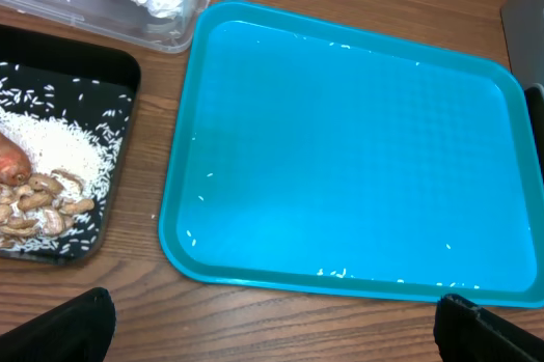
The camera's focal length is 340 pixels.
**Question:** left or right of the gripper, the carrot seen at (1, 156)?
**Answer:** Left

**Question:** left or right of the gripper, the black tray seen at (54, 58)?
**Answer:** Left

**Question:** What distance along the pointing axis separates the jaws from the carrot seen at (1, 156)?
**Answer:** 16.8 centimetres

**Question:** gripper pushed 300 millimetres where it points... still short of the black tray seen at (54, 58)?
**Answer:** Nope

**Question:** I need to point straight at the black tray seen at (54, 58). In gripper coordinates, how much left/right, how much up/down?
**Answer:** Left 20.0 centimetres, then up 4.4 centimetres

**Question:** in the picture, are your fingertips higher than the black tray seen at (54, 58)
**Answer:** Nope

